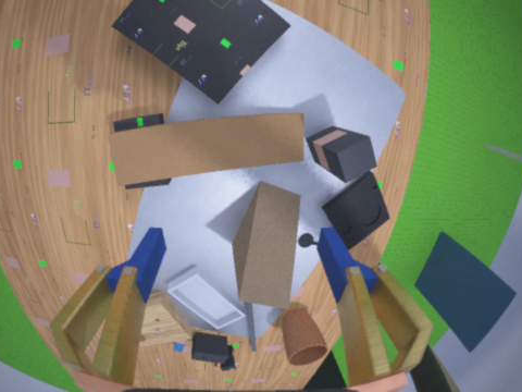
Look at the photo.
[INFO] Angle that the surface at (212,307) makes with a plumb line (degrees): 89°
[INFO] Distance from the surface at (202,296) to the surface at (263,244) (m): 0.19 m
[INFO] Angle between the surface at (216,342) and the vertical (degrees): 0°
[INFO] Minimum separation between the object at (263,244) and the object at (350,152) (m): 0.05 m
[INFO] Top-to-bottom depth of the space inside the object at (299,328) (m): 0.10 m
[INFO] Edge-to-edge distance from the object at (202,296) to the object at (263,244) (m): 0.07 m
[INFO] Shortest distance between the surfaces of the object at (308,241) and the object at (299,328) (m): 0.15 m
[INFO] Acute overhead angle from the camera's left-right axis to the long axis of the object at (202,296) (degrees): 57°
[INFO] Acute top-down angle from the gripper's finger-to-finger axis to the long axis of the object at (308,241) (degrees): 16°
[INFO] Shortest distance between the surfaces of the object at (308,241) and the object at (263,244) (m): 0.03 m
